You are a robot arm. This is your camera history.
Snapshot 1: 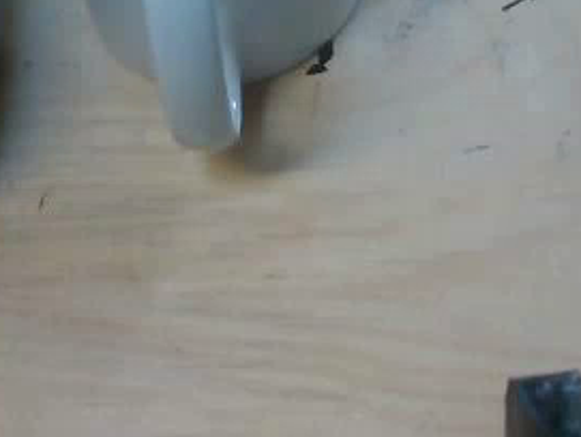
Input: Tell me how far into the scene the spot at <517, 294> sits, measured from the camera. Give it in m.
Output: 0.316
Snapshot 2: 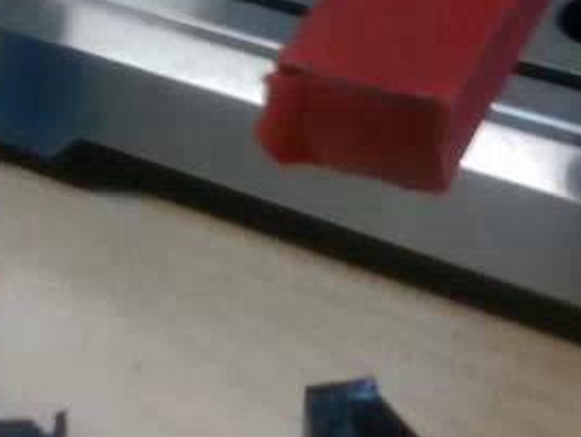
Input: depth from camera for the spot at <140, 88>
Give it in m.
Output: 0.313
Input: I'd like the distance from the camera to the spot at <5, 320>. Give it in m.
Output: 0.327
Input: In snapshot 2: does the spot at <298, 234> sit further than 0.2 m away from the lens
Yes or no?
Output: yes
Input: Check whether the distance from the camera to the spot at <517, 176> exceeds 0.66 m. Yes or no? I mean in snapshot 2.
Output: no
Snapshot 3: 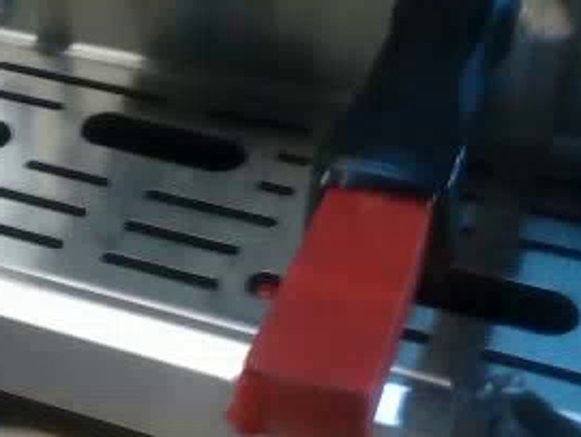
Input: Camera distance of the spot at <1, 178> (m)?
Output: 0.402
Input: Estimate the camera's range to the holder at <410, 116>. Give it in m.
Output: 0.248
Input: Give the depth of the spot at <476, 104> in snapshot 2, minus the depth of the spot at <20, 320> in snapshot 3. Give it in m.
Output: -0.217
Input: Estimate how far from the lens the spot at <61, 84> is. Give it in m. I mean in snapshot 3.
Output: 0.442
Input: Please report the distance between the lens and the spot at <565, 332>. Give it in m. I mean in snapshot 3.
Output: 0.362
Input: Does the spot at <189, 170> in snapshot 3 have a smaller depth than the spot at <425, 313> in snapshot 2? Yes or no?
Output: no
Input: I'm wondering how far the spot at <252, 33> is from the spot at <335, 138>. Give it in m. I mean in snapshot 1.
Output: 0.036
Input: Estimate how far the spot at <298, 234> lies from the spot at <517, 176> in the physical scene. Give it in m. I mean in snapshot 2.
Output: 0.076
